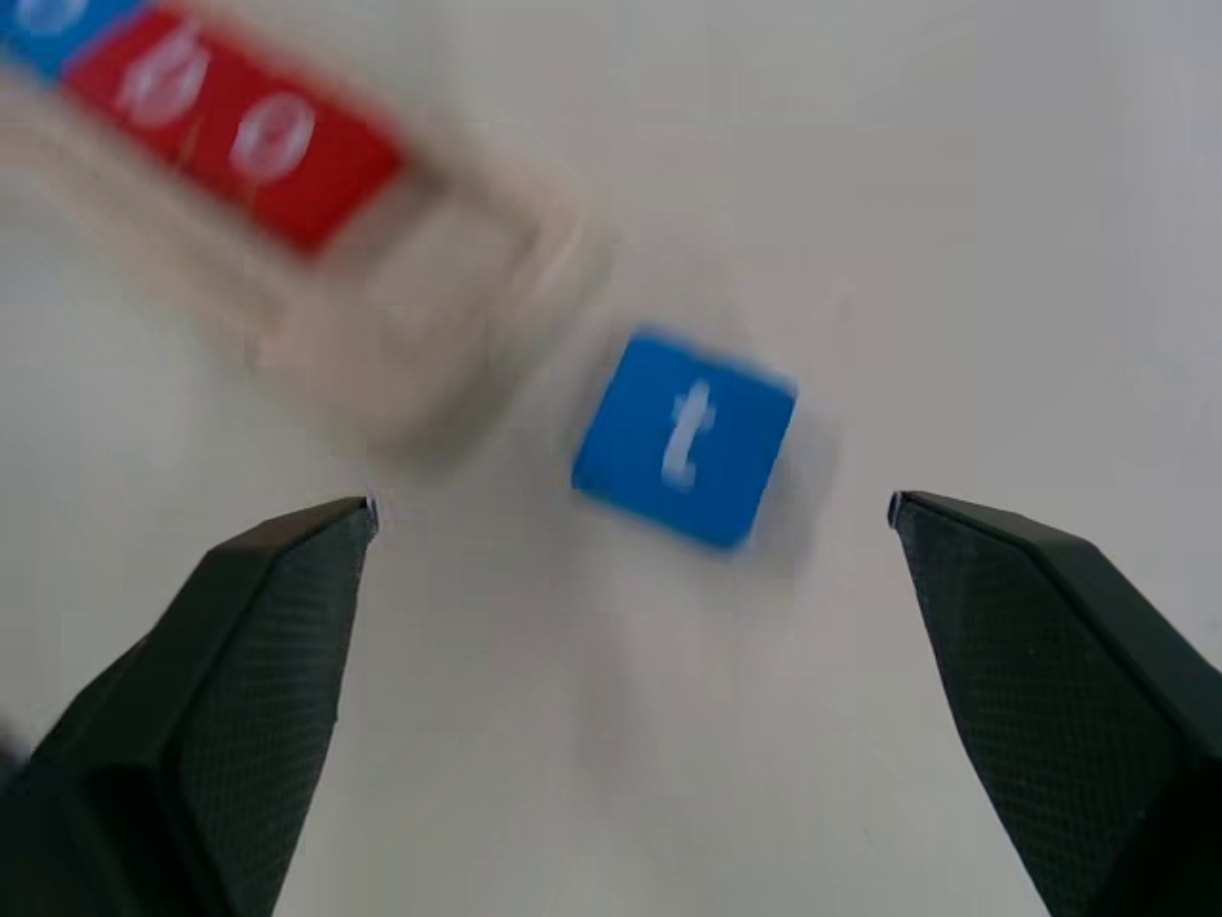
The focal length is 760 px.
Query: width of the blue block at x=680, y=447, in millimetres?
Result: 35 millimetres
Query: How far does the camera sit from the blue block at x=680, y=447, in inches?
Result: 5.8 inches
